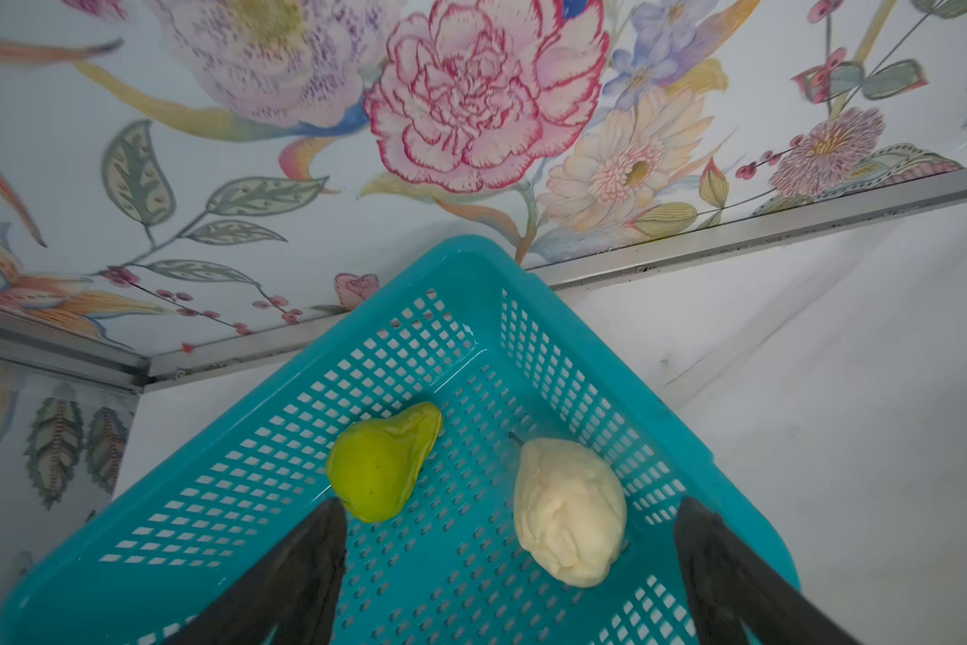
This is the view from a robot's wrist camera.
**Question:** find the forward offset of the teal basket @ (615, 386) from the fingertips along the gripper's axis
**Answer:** ~0.099m

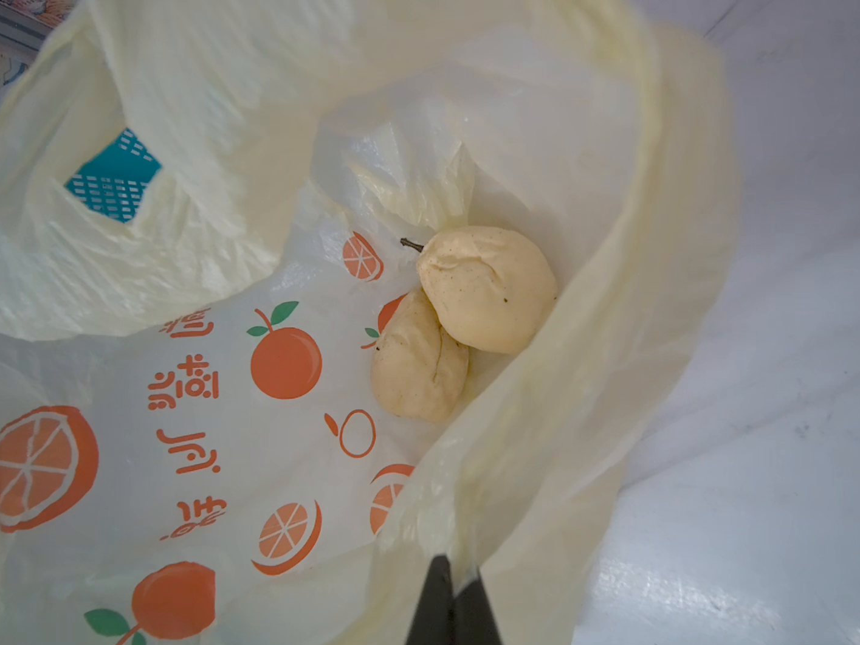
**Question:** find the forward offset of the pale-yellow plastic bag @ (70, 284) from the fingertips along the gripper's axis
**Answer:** ~0.059m

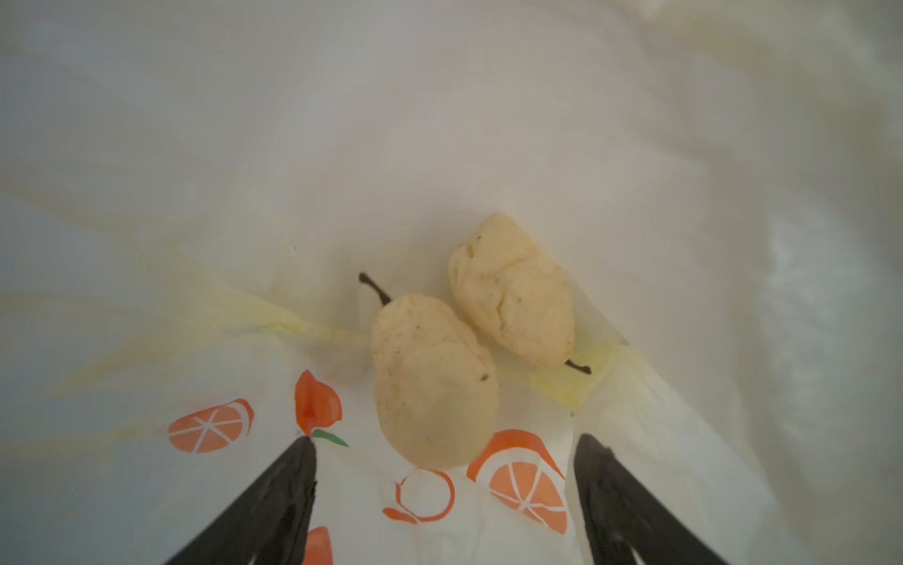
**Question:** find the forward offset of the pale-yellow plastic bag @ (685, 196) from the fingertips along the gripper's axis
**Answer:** ~0.154m

